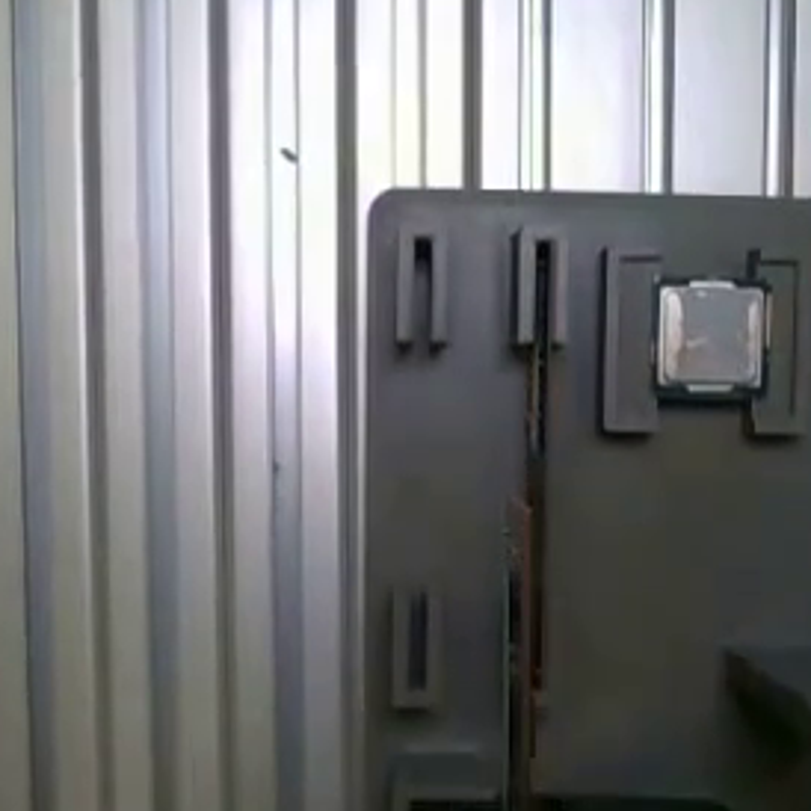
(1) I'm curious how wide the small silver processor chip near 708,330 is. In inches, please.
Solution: About 1.3 in, judging by the image.
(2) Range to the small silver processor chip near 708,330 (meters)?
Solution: I'd estimate 0.356 m.
